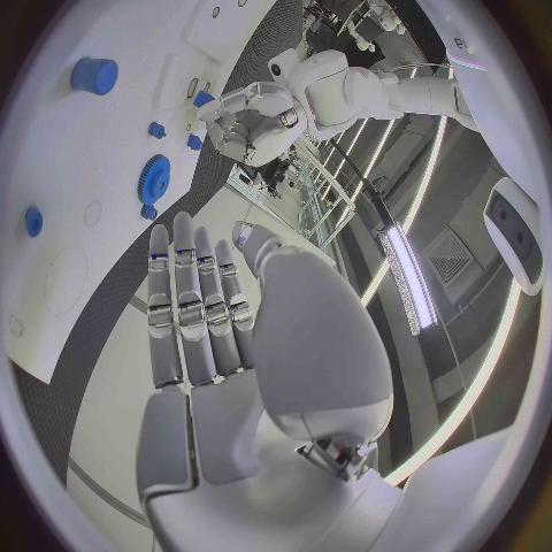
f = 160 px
Q1. Between the gear at <154, 178> and the surface at <390, 288>, how far is it?
A1. 292.5 centimeters

Q2. What's the depth of the gear at <154, 178> in this frame?
A2. 16.3 centimeters

Q3. I want to know how far the surface at <196, 196> is from the camera.
A3. 43.0 centimeters

Q4. distance from camera to the surface at <208, 154>?
A4. 34.3 centimeters

Q5. Estimate the distance from the camera to the surface at <385, 315>.
A5. 221.0 centimeters

Q6. quick q: the surface at <409, 306> under 80 centimeters from the cam?
A6. yes

